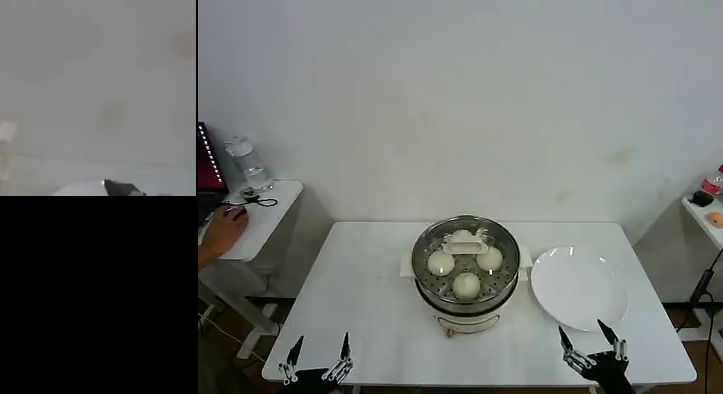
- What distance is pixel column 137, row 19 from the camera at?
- 72.6 centimeters
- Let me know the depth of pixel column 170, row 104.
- 78.0 centimeters
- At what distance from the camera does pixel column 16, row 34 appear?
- 71.6 centimeters
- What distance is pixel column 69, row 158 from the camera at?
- 79.2 centimeters
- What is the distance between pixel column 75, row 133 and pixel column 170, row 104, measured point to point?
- 26.2 centimeters
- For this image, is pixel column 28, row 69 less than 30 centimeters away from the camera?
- No
